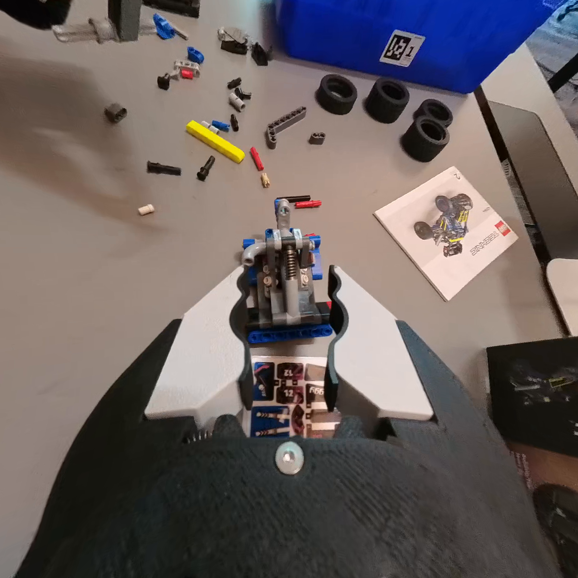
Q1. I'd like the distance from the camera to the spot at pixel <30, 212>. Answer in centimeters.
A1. Approx. 16.5 cm

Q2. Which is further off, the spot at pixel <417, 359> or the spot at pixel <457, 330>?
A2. The spot at pixel <457, 330>

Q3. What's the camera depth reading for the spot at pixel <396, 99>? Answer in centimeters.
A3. Approx. 28.2 cm

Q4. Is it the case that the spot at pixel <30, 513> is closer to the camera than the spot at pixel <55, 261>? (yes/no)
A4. Yes

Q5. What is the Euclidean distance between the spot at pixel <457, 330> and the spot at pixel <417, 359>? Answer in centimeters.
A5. Approx. 17.1 cm

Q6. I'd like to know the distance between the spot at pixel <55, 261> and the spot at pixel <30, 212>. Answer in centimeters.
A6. Approx. 4.2 cm

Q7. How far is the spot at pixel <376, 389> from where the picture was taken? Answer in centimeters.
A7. Approx. 6.7 cm

